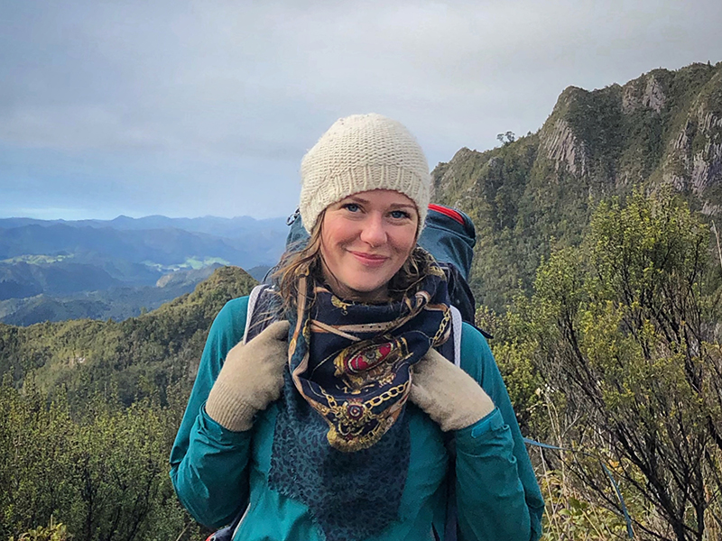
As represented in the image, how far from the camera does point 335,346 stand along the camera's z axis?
136cm

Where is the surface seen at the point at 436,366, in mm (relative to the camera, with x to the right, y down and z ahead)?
(189, 242, 1359)

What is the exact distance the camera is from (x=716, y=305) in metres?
8.86

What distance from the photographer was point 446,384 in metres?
1.32

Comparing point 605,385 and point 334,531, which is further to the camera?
point 605,385

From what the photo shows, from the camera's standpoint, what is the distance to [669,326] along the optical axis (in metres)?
8.70

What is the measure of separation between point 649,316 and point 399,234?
8.55m

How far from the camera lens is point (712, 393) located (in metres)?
5.60

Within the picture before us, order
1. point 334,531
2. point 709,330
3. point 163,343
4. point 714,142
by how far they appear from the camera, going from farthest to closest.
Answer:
point 163,343, point 714,142, point 709,330, point 334,531

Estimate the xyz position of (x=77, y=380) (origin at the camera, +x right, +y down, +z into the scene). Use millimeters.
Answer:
(-28582, 11133, 54469)

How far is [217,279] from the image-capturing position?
74.4m

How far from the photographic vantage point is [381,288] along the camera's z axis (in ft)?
4.77

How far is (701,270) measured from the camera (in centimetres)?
913

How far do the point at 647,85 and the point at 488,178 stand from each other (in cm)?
2160

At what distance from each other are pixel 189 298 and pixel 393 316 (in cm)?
7508

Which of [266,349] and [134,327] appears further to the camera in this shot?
[134,327]

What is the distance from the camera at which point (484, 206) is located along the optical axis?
63.5 meters

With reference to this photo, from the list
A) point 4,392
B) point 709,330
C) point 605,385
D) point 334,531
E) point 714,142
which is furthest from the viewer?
point 714,142

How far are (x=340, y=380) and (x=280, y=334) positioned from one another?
19cm

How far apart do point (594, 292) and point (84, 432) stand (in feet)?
55.6

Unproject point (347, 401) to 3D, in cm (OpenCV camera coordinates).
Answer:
(-3, 31, 129)

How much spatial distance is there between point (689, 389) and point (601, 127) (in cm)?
7113

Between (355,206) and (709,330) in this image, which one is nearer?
(355,206)
